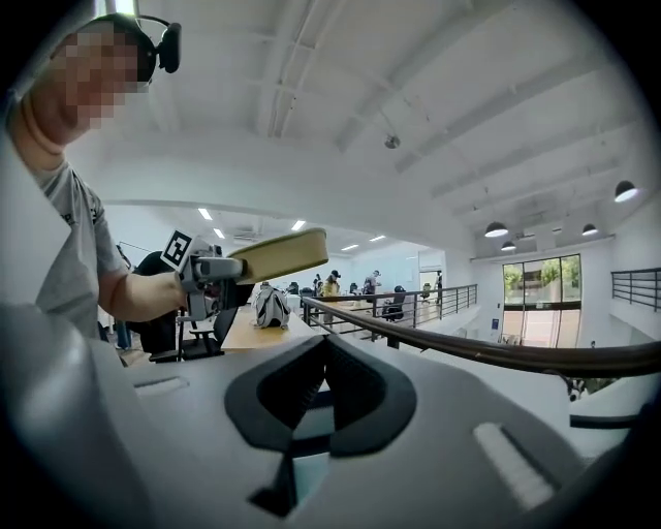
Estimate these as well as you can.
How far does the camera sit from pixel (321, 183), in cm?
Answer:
About 249.3 centimeters.
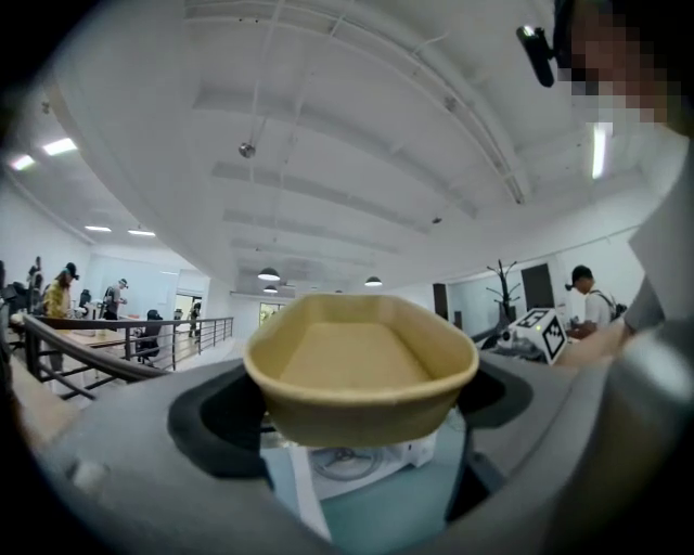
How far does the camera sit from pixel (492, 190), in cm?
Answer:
About 265.6 centimeters.
